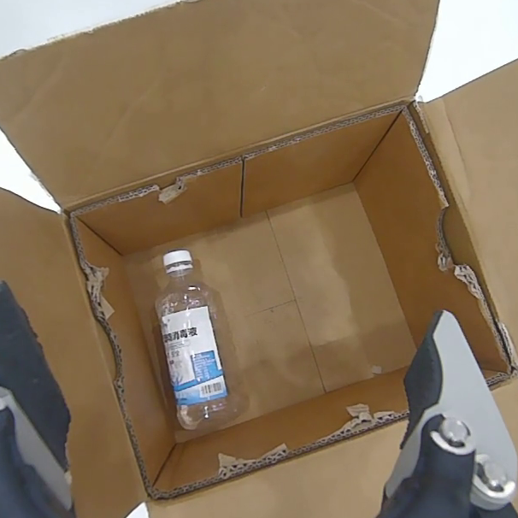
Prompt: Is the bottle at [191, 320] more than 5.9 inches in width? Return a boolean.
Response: false

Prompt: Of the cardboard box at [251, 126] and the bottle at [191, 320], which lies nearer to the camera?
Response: the cardboard box

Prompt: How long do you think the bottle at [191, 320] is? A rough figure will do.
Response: approximately 7 inches

